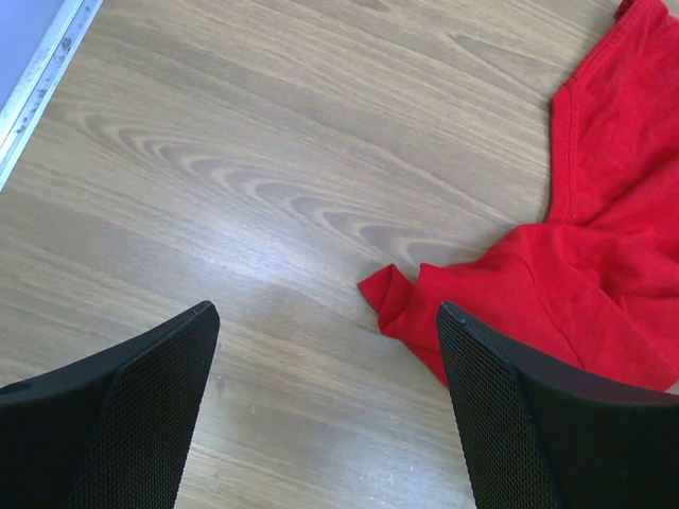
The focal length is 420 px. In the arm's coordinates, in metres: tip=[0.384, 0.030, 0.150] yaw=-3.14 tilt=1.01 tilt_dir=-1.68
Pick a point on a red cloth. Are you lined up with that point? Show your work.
Red cloth: at (580, 285)
Spot straight below the gripper: (298, 312)
Error right in the picture ≈ 0.205 m
Error up in the picture ≈ 0.019 m
Picture right, in the arm's axes = (cos(yaw), sin(yaw)) = (cos(-3.14), sin(-3.14)) = (-1.000, -0.002)
Picture up, in the arm's axes = (-sin(yaw), cos(yaw)) = (0.002, -1.000)
Move = error right · picture right + error up · picture up = 0.205 · (-1.000, -0.002) + 0.019 · (0.002, -1.000) = (-0.205, -0.019) m
New position = tip + move = (0.384, 0.030) + (-0.205, -0.019) = (0.179, 0.011) m
Length of the move = √((-0.205)² + (-0.019)²) = 0.206 m
Lined up (within 0.02 m)? 0.206 ≥ 0.02, so no
